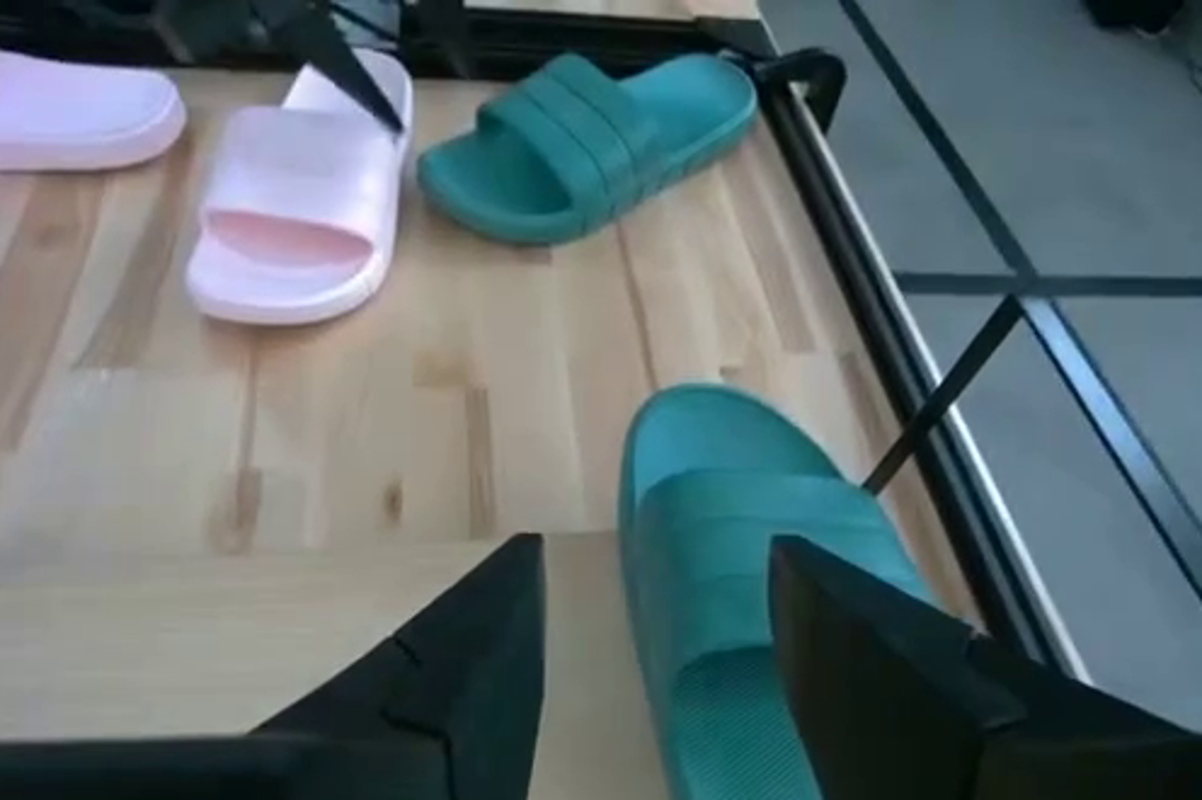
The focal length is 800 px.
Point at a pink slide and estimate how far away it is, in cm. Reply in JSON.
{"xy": [296, 246], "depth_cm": 42.7}
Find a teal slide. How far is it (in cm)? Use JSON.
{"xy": [587, 141], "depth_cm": 47.5}
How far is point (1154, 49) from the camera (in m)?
2.704
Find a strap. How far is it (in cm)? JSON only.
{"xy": [306, 166], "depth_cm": 42.5}
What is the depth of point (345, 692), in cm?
6.6
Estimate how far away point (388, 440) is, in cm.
39.4
